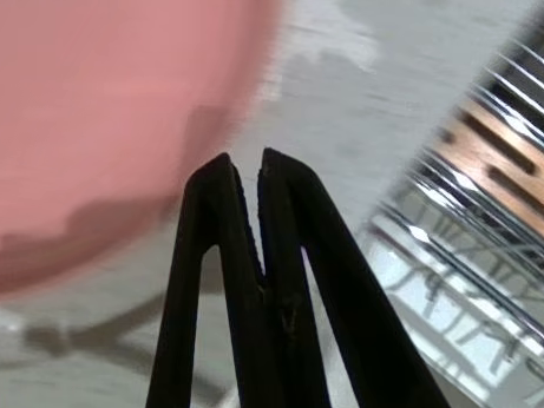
[INFO] depth reading for the spot at (80,56): 241 mm
[INFO] Distance (the spot at (15,340), the spot at (143,217)): 63 mm
[INFO] the spot at (80,56) to the spot at (80,382) dist: 104 mm
[INFO] range the spot at (214,106) to the spot at (50,222): 62 mm
[INFO] the spot at (15,340) distance from viewpoint: 241 mm
